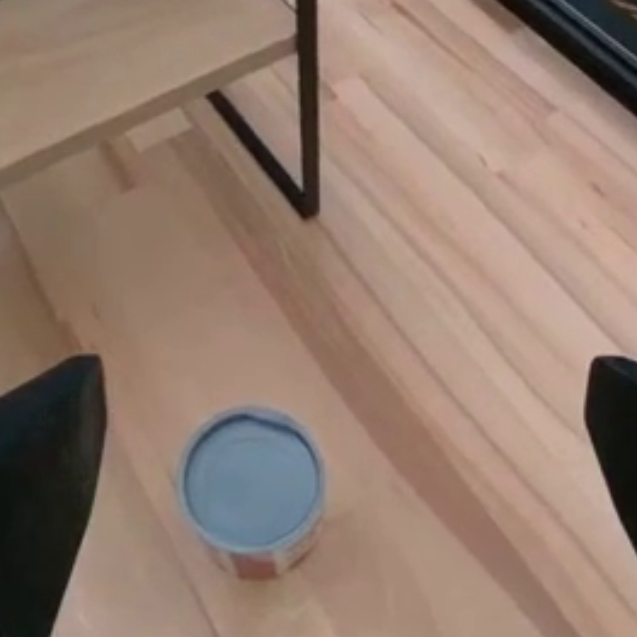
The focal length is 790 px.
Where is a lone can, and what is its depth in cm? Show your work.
Position in the image: (250, 488)
Edge pixels: (251, 408), (251, 577)
Size in pixels = 577 - 408 = 169 px
Actual size ≈ 7.4 cm
Distance = focal length × actual size / size in pixels = 790 × 7.4 / 169 = 34.6 cm
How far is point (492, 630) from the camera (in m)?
0.353
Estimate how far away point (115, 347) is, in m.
0.444
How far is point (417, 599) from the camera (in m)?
0.362
